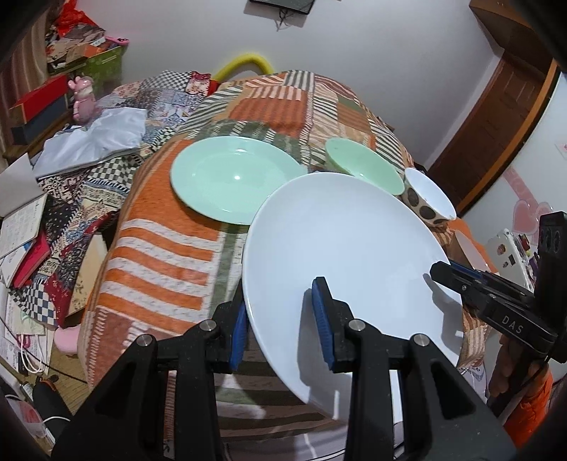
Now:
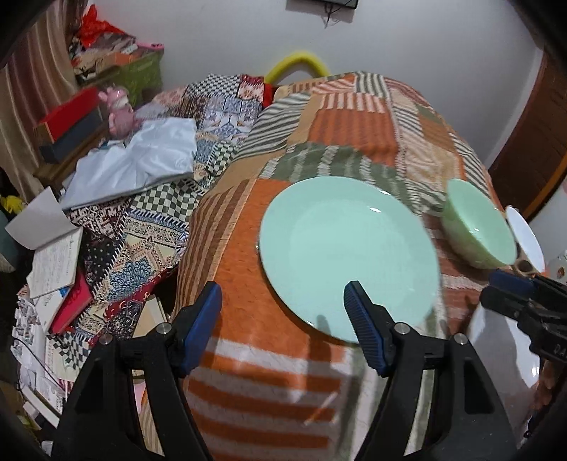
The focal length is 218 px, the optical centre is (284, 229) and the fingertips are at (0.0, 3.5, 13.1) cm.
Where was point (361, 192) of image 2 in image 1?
[254, 146]
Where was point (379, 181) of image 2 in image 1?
[275, 143]
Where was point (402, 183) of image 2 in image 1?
[298, 146]
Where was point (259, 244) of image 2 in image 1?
[172, 171]
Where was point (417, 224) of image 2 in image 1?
[302, 170]
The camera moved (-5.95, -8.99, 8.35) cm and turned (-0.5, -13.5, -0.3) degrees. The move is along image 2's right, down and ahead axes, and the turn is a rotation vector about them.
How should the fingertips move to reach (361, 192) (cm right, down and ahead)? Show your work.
Same point in image 1: (254, 146)
Lens distortion: too large to triangulate
Estimated depth ~ 24.3 cm
Right of the camera ~ 9.1 cm
Down from the camera ~ -4.3 cm
Offset = (right, down, depth) - fingertips = (9.1, -4.3, 24.3) - (0.0, 3.5, 13.1) = (9.1, -7.8, 11.2) cm
Between the fingers? no
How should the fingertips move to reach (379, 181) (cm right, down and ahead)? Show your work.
Same point in image 1: (275, 143)
Lens distortion: too large to triangulate
Estimated depth ~ 27.8 cm
Right of the camera ~ 13.2 cm
Down from the camera ~ -6.6 cm
Offset = (right, down, depth) - fingertips = (13.2, -6.6, 27.8) - (0.0, 3.5, 13.1) = (13.2, -10.1, 14.7) cm
Between the fingers? no
